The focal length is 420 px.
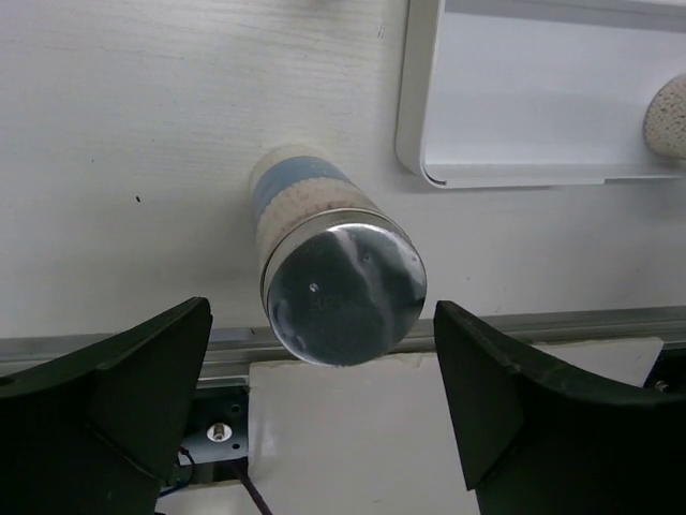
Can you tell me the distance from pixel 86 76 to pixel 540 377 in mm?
257

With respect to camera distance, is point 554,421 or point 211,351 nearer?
point 554,421

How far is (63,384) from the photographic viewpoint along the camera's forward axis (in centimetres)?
7.3

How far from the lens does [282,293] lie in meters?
0.140

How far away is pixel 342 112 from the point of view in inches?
10.32

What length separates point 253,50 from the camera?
23.7 cm

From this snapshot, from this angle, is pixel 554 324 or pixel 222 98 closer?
pixel 222 98

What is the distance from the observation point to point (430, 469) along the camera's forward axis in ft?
1.378

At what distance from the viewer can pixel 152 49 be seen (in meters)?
0.226

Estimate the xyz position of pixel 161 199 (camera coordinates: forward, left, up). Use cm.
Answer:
(26.0, 10.8, 3.9)

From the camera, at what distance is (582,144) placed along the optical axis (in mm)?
305

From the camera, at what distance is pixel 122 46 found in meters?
0.222

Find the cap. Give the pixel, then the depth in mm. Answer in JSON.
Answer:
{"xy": [343, 284], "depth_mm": 142}

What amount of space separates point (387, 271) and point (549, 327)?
304 millimetres

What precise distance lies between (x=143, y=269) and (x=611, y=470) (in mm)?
275

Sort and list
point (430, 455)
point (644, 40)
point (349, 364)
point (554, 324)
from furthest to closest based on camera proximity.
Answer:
point (430, 455) → point (554, 324) → point (644, 40) → point (349, 364)

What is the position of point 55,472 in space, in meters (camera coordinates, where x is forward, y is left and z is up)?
(0.071, 0.048, -0.036)

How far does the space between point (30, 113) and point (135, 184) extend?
0.204ft
